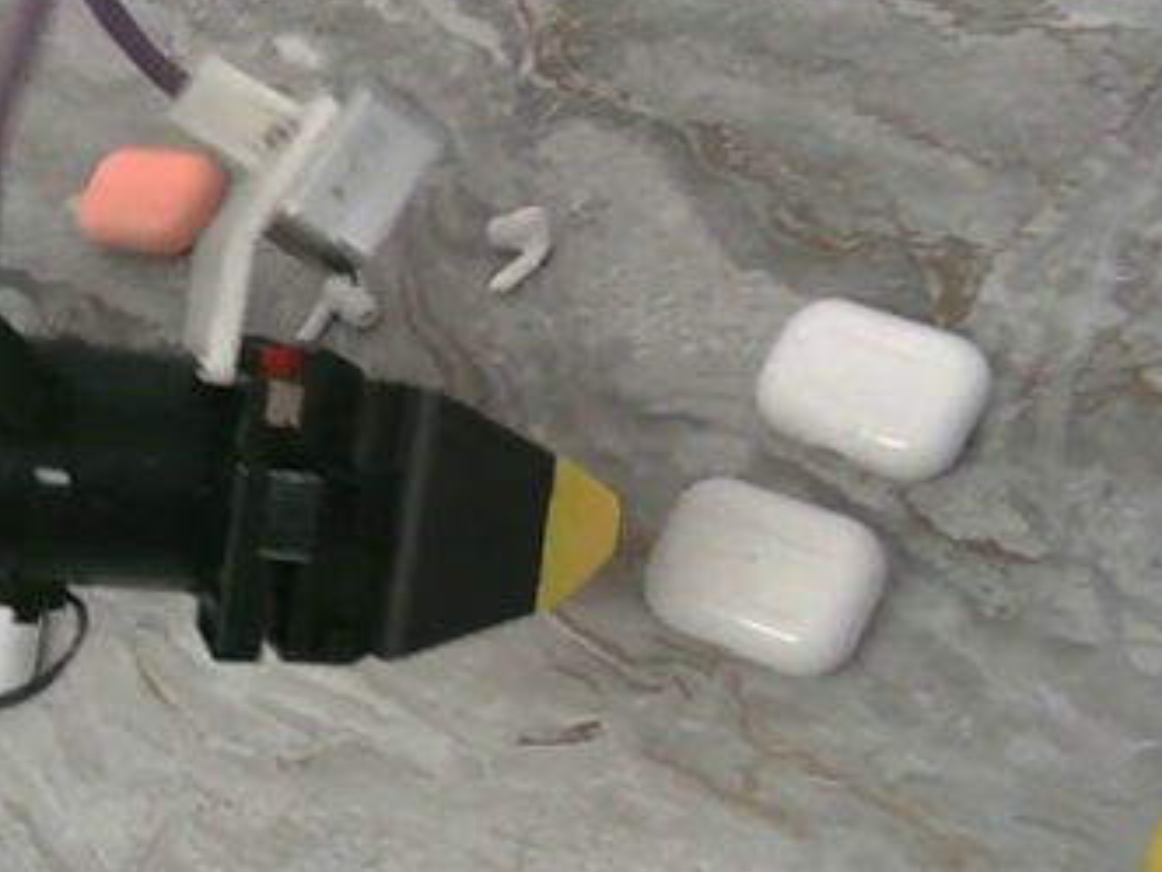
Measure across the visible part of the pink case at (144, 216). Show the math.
True size ≈ 4.3 cm
Edge pixels: (140, 254), (153, 149)
Apparent size = √((153 − 140)² + (254 − 149)²) = 106 px
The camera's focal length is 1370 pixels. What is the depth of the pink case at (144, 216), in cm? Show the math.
Distance = focal length × true size / apparent size = 1370 × 4.3 / 106 = 55.6 cm
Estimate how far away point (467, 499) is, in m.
0.293
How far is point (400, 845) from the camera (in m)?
0.373
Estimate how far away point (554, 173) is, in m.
0.485
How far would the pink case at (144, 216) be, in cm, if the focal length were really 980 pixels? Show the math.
Distance = focal length × true size / apparent size = 980 × 4.3 / 106 = 39.8 cm
